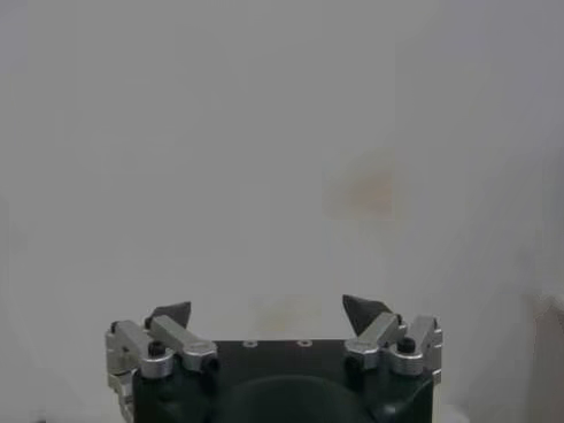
what's the real distance point 398,277 to point 161,32
Answer in cm. Leave out the unit.
Answer:
47.5
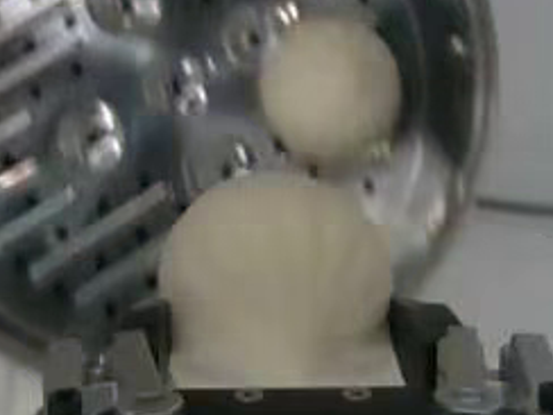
what's the real distance point 55,23 to point 48,314
Answer in cm. Leave out the unit.
Answer:
14.9
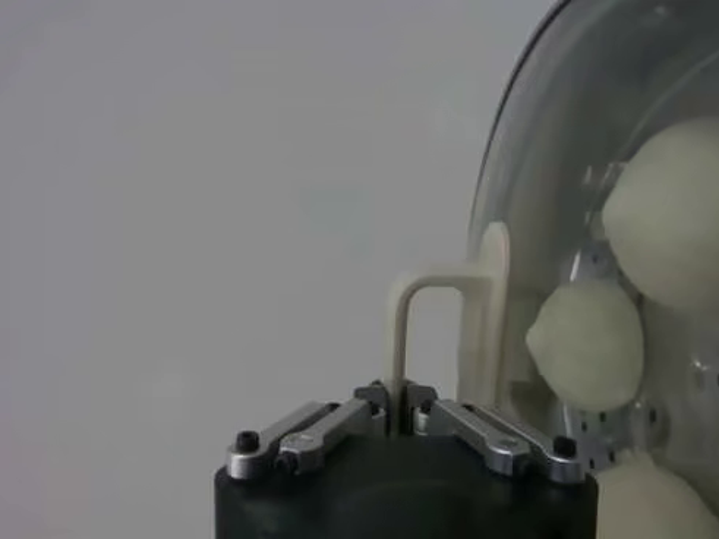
what's the real distance point 652,507 to point 715,441
Answer in cm. Leave out the unit.
Answer:
4.0
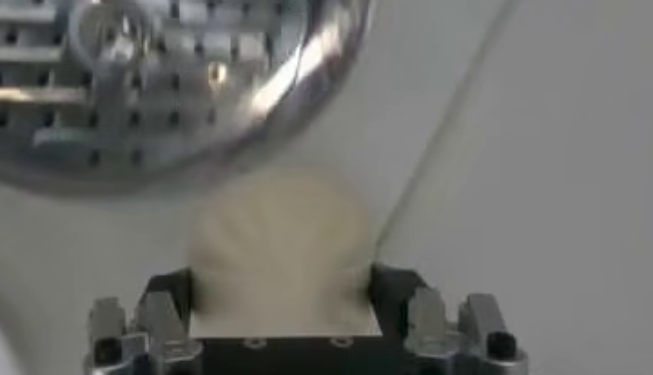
what's the real distance point 575,57 to point 581,269
Answer in cm. Leave out the unit.
Answer:
23.5
